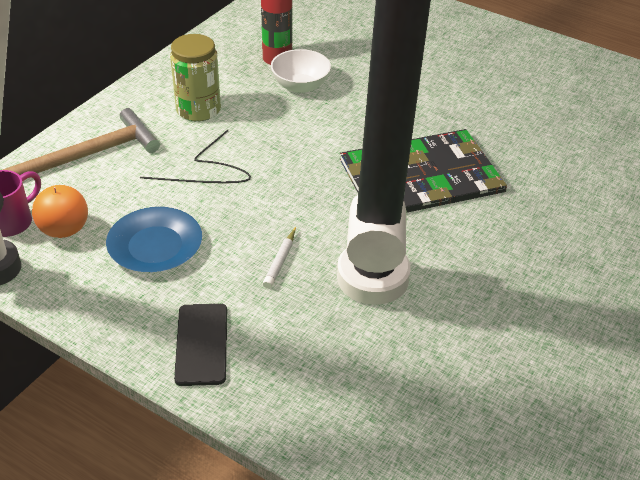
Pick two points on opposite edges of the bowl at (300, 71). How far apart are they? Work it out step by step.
Real size ~ 10.9 cm
Edges: (272, 71), (329, 71)
Size in the image = 329 - 272 = 57 px
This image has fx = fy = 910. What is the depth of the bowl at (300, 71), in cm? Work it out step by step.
Distance from the camera = focal length * real size / size in the image = 910 * 10.9 / 57 = 174.0 cm
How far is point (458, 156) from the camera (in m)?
1.575
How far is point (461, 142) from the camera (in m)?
1.603
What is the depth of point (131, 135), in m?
1.595
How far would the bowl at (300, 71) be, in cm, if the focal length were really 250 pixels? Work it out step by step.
Distance from the camera = focal length * real size / size in the image = 250 * 10.9 / 57 = 47.8 cm
